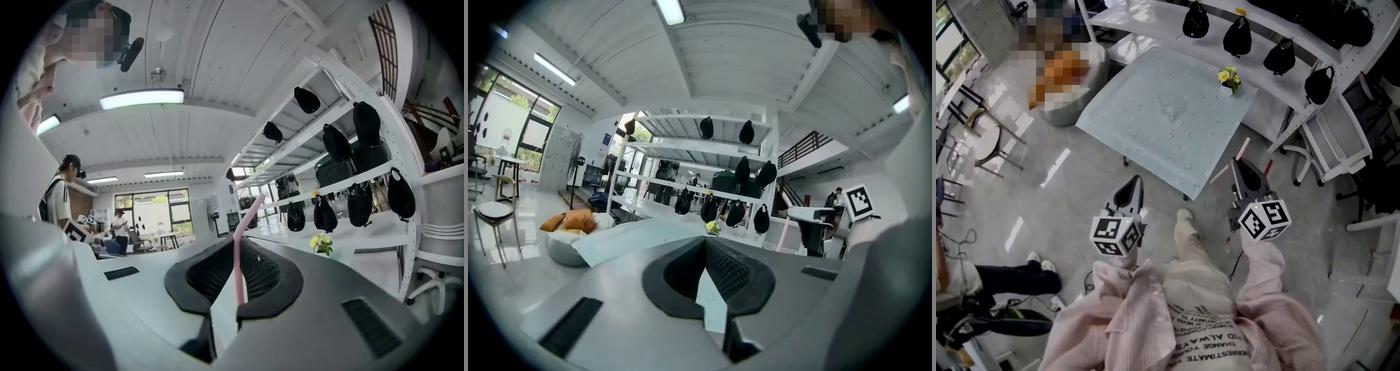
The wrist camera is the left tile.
Can you tell if the surface at (141, 170) is more than 6 m away from the camera?

No.

How far off is the surface at (237, 127) from whoever took this picture? Round it.

The camera is separated from the surface at (237, 127) by 2.4 m.

What's the range from the camera to the surface at (298, 166)? Round it.

The estimated depth of the surface at (298, 166) from the camera is 1.4 m.

